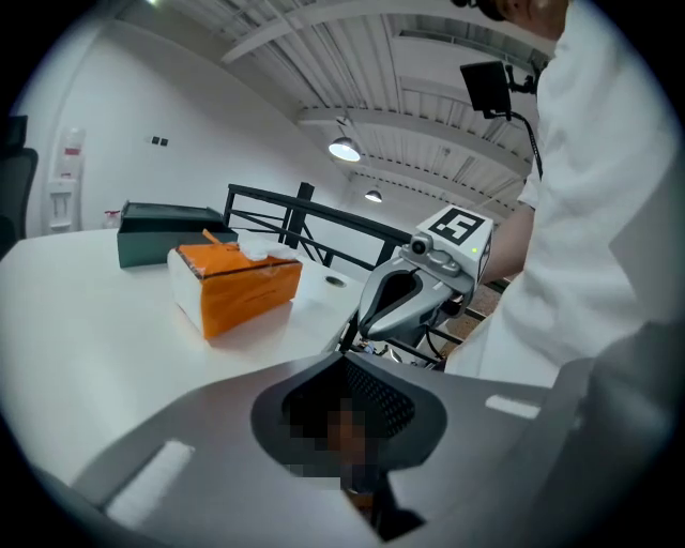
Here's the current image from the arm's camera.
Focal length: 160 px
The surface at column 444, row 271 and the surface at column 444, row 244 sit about 31 mm from each other.
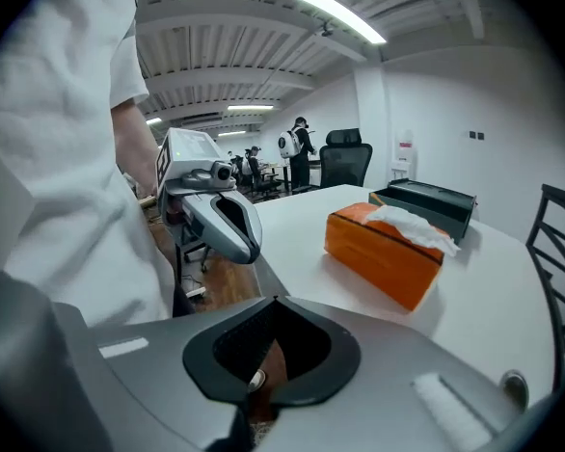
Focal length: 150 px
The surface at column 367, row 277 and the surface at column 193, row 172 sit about 262 mm from each other.
